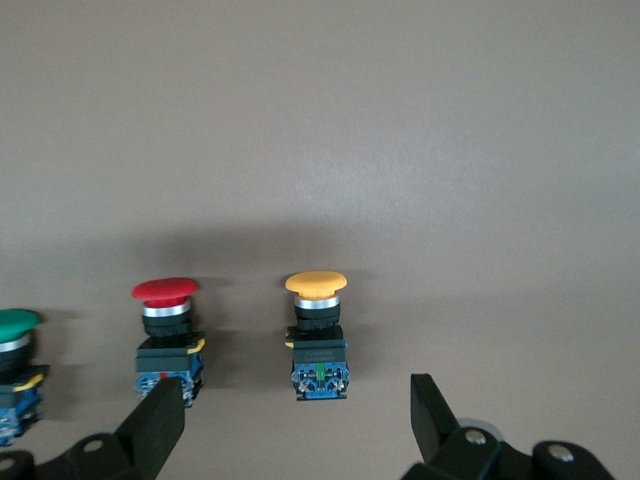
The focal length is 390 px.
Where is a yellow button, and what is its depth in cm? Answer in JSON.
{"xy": [321, 284], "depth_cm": 24.5}
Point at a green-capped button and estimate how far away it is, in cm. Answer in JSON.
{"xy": [16, 322], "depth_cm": 24.5}
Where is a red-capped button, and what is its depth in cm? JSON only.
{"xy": [165, 292], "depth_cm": 24.0}
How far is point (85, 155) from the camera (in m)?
0.256
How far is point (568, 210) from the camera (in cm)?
27.4
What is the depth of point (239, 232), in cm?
26.5
